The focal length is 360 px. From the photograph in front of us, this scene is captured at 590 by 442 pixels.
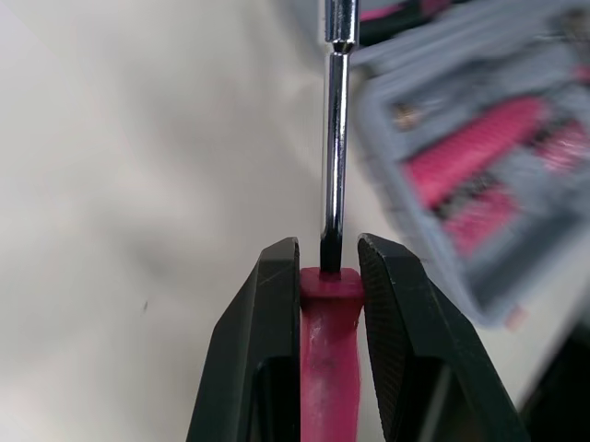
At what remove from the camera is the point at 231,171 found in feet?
0.47

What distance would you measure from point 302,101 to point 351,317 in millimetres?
100

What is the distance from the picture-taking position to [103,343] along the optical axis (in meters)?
0.12

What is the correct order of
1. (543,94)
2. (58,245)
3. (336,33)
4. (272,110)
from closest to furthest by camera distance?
1. (336,33)
2. (58,245)
3. (272,110)
4. (543,94)

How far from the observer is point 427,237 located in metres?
0.16

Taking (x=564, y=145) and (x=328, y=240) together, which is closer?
(x=328, y=240)

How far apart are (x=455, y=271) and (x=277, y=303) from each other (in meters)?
0.12

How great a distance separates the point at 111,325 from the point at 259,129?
0.296 feet

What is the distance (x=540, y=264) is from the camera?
0.19 metres

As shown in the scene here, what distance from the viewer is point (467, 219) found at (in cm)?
17.1

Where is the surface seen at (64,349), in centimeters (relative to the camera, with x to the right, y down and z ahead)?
(-7.3, 4.1, 11.4)

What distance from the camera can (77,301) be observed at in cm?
11.7

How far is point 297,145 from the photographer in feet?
0.51

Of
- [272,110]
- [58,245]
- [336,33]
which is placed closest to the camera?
[336,33]

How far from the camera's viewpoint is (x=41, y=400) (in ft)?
0.36

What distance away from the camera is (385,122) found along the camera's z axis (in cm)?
15.7

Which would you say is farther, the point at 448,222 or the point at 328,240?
the point at 448,222

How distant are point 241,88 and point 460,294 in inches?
5.06

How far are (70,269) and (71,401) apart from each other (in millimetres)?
41

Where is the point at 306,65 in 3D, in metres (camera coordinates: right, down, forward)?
(0.005, -0.067, 0.159)

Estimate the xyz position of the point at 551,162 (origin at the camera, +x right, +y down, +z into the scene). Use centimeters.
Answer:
(14.3, -3.2, 20.0)

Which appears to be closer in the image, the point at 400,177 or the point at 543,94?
the point at 400,177
